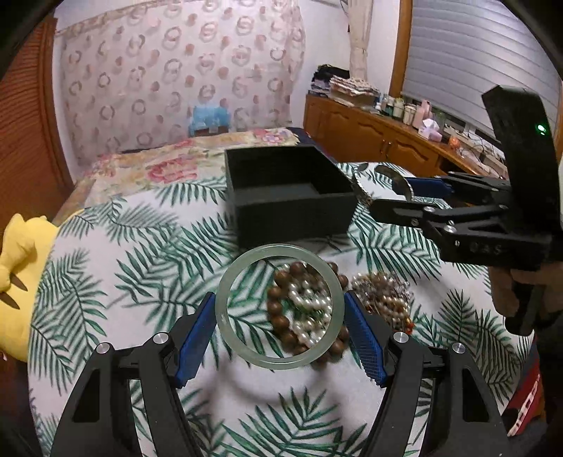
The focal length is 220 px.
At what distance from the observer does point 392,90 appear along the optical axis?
1.379 metres

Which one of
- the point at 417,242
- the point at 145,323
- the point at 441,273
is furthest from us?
the point at 417,242

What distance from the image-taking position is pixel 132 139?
1.475 m

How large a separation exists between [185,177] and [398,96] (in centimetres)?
184.8

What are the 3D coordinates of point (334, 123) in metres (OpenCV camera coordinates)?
(0.467, -1.023, 1.675)

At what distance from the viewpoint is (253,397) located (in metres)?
0.122

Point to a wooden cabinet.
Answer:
(369, 134)

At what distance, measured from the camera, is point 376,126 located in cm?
127.9

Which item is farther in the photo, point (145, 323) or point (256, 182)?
point (256, 182)

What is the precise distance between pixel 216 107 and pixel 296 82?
2.769ft

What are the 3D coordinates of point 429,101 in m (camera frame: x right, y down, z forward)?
(1.194, -1.113, 1.164)

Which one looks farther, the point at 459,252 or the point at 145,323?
the point at 145,323

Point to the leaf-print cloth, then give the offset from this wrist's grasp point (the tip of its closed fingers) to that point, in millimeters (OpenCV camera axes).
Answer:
[141, 246], offset (-157, -27, 76)

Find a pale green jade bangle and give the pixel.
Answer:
(225, 327)

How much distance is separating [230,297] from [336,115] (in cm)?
189.9

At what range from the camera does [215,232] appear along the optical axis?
0.232m

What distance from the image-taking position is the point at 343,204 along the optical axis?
0.695 ft

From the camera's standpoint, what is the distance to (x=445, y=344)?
0.150 metres

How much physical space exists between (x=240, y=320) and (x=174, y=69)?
2066mm

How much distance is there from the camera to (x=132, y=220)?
0.235 meters
